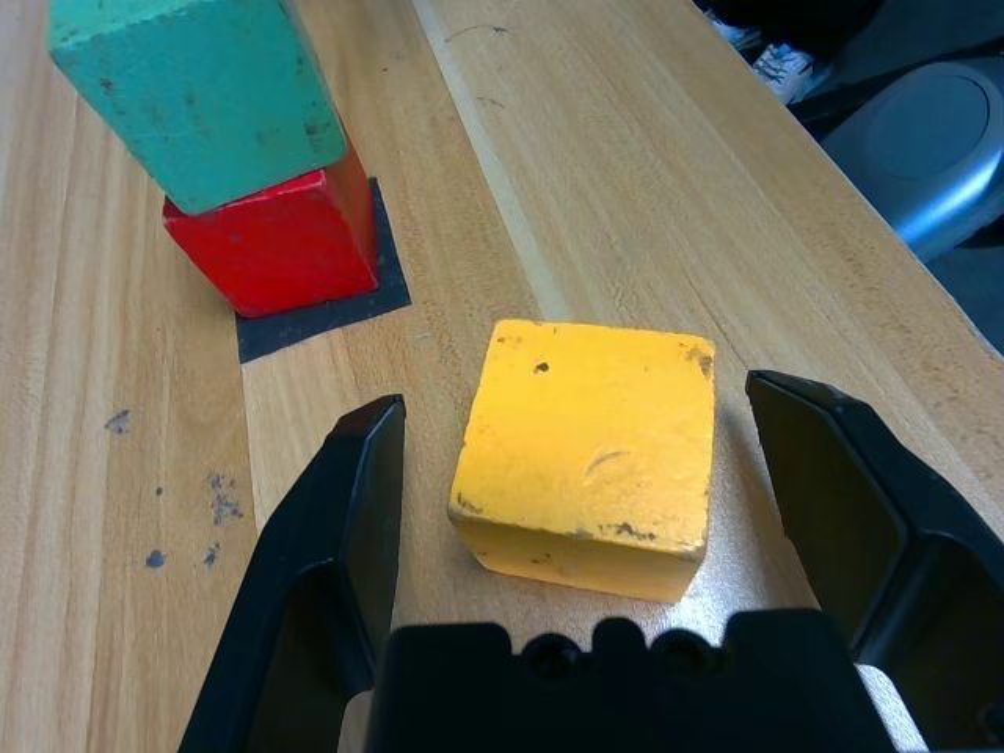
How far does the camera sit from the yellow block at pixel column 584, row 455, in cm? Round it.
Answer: About 10 centimetres
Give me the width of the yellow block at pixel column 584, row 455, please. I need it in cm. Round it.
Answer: About 4 centimetres
